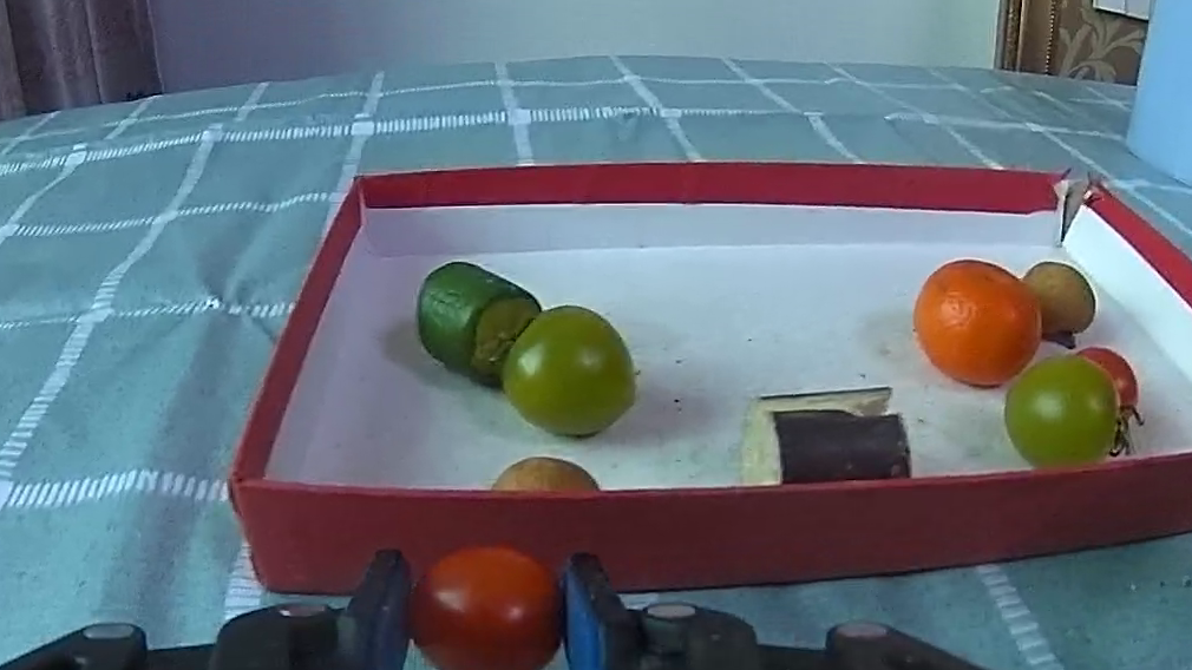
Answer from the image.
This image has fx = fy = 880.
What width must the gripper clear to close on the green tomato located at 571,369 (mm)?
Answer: 34 millimeters
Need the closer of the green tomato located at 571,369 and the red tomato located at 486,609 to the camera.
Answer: The red tomato
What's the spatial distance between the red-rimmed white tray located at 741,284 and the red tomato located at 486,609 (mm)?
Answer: 218 millimeters
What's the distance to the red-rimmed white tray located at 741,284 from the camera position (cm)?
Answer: 31.6 centimeters
